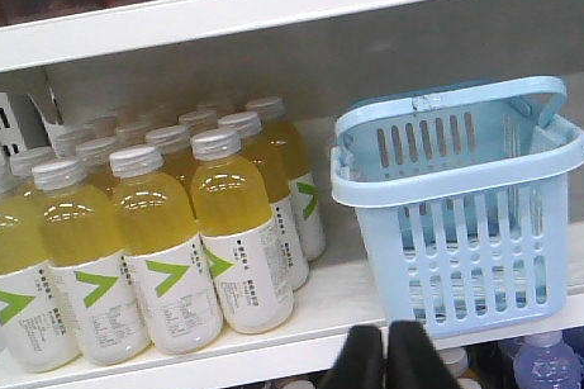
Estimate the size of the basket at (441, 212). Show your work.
Actual size ≈ 15.8 cm
Edge pixels: (360, 226), (567, 192)
Size in pixels = √((567 − 360)² + (226 − 192)²) = 210 px
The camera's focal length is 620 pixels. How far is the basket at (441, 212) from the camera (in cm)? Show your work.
Depth = focal length × actual size ÷ size in pixels = 620 × 15.8 ÷ 210 = 46.6 cm
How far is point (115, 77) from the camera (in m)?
0.813
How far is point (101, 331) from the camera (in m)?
0.550
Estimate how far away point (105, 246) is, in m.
0.534
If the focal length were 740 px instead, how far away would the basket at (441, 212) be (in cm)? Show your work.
Depth = focal length × actual size ÷ size in pixels = 740 × 15.8 ÷ 210 = 55.7 cm
